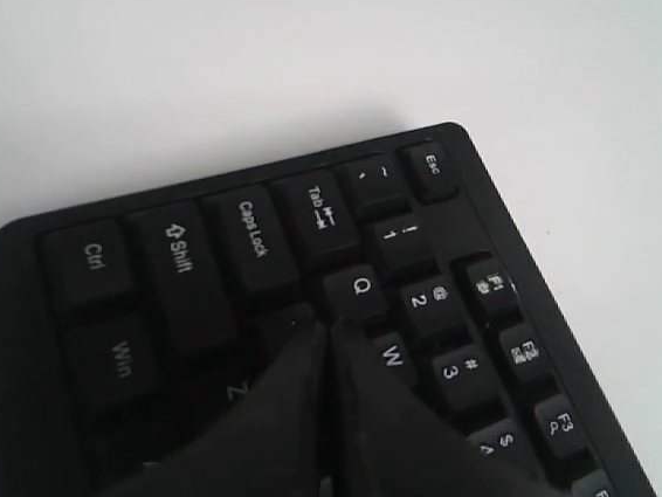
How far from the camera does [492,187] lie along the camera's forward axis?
17.3 centimetres

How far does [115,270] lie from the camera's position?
0.434 feet

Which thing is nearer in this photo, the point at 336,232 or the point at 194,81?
the point at 336,232

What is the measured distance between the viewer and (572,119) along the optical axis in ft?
0.73

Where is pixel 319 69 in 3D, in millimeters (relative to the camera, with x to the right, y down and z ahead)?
(-4, -61, 196)

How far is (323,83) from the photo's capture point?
0.636 feet

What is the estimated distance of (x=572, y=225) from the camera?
204mm

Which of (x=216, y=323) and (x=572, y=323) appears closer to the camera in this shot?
(x=216, y=323)

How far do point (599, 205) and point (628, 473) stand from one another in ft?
0.32

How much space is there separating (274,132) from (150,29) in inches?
2.02

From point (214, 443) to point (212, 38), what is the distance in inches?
5.95

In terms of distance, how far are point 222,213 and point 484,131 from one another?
0.359ft

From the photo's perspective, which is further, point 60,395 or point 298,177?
point 298,177

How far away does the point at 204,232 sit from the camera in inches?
5.56

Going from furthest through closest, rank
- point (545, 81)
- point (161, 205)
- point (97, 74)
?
point (545, 81) > point (97, 74) > point (161, 205)

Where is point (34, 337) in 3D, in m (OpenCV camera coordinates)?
(-0.065, 0.019, 0.126)

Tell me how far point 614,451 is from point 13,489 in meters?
0.14

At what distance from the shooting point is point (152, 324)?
13.1 cm

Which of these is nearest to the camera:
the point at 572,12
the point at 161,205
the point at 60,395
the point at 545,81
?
the point at 60,395

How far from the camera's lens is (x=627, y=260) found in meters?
0.20

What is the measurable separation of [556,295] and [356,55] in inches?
4.18

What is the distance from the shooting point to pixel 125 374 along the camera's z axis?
0.410 ft

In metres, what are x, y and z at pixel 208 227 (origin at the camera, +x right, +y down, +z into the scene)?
(-0.031, -0.005, 0.143)
